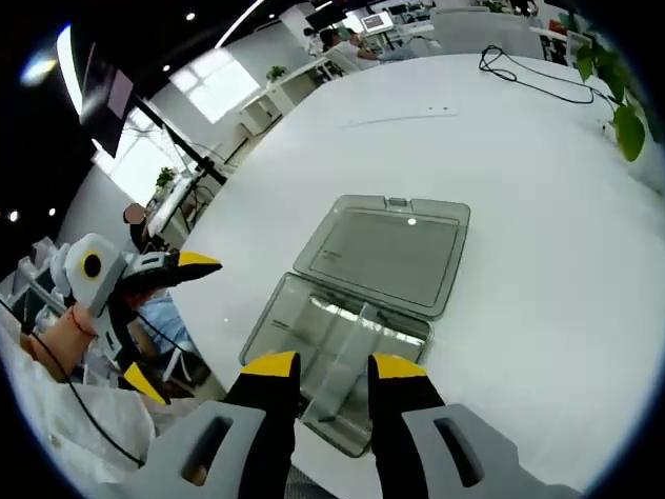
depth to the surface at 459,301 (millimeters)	172
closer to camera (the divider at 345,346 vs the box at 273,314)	divider
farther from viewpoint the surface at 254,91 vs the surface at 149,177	surface at 254,91
